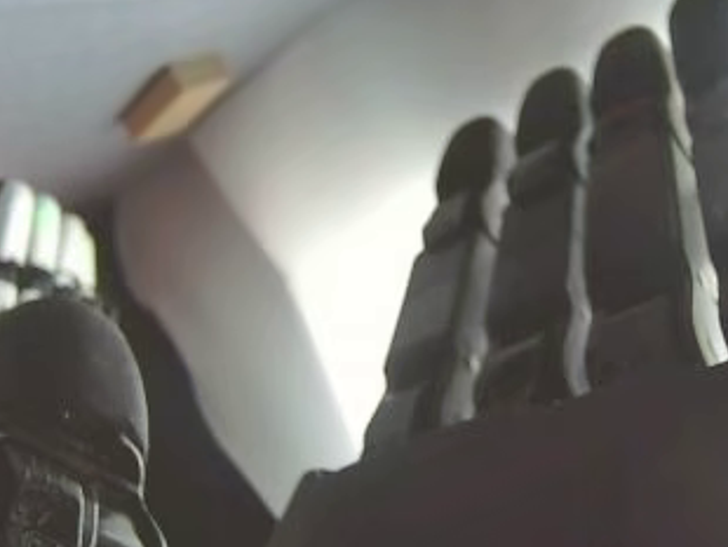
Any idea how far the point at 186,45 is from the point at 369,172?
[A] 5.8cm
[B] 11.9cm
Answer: B
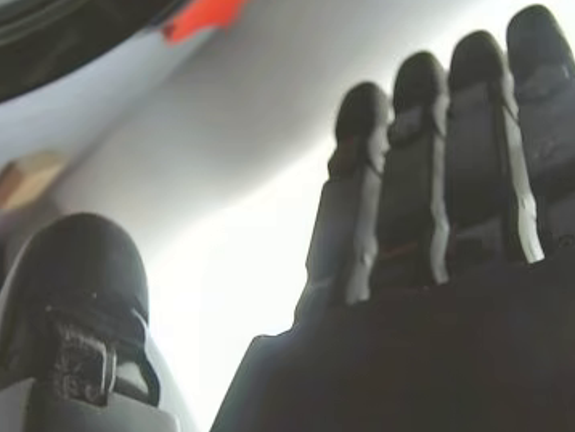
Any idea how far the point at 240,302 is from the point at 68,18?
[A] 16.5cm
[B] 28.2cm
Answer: B
